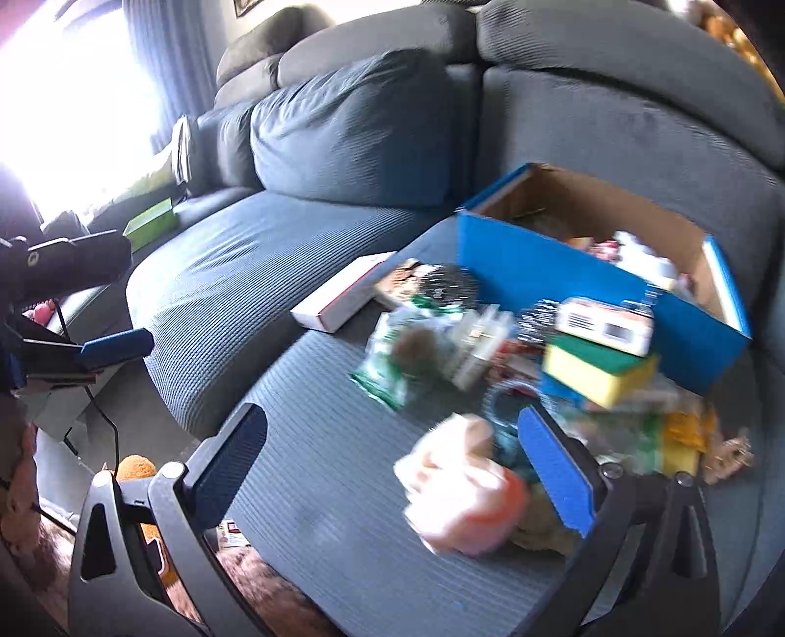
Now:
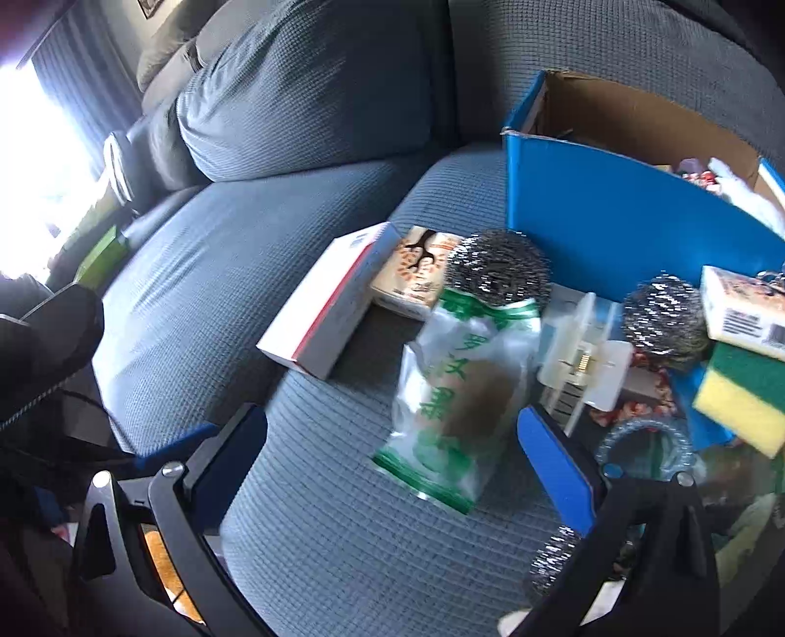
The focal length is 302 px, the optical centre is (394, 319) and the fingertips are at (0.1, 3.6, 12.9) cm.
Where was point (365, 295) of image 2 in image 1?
[369, 292]
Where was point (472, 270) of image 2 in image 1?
[431, 284]
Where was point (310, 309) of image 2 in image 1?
[331, 295]
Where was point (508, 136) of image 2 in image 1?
[459, 213]
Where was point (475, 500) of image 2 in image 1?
[404, 404]
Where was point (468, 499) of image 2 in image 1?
[398, 403]
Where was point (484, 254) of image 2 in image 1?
[440, 275]
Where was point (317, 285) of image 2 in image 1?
[339, 282]
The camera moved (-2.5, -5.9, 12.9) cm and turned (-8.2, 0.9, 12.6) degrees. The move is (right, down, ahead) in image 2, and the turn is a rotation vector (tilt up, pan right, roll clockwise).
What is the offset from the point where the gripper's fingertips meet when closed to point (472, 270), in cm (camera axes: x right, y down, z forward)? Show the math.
Same point in image 1: (431, 284)
Lens distortion: small
With the camera's turn undone = (431, 284) rotated by (8.2, -0.9, -12.6) degrees = (414, 233)
Disparity in x = 414 - 472 = -58 px
Pixels from centre = 414 - 394 = 20 px
Depth = (focal length * move right - pixels from centre * move ahead) / disparity = (302 * (-2.5) - 20 * 12.9) / (-58) = (-755 - 258) / (-58) = -1013 / (-58) = 17.5 cm
Right of the camera = (x - centre x) * depth / focal length = (472 - 394) * 17.5 / 302 = 4.5 cm
Down from the camera = (y - centre y) * depth / focal length = (270 - 319) * 17.5 / 302 = -2.8 cm
Offset = (right, down, depth) - fingertips = (4.5, -2.8, 17.5) - (0.1, 3.6, 12.9) = (4.4, -6.4, 4.6) cm
Would closing now pinch that exact spot? no
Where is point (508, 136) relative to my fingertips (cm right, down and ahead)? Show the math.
Same point in image 1: (459, 213)
Lens distortion: too large to triangulate
Depth ≈ 12.1 cm
Right of the camera ≈ 5.6 cm
Down from the camera ≈ -9.0 cm
Offset = (right, down, depth) - fingertips = (5.6, -9.0, 12.1) - (0.1, 3.6, 12.9) = (5.5, -12.6, -0.8) cm
Would closing now pinch that exact spot? no
